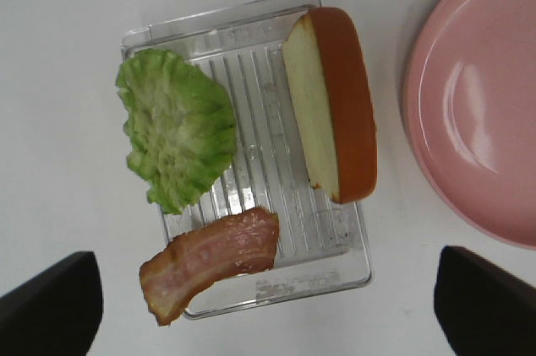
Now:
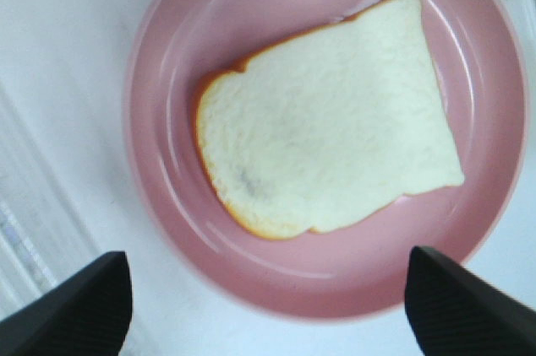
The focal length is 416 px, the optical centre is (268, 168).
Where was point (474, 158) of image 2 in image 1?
out of view
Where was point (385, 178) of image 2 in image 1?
out of view
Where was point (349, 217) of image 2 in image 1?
out of view
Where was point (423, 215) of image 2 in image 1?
out of view
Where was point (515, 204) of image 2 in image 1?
out of view
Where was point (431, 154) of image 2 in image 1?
out of view
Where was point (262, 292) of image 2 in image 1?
[465, 209]
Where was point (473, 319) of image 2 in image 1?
on the gripper
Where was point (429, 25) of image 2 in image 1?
out of view
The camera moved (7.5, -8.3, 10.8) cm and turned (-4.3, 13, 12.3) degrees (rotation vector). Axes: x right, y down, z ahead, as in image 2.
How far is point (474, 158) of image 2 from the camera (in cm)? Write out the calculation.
Same point in image 1: out of view, so can't triangulate
Depth ≈ 24.3 cm
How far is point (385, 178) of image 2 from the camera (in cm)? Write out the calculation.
Same point in image 1: out of view, so can't triangulate
Depth ≈ 21.8 cm
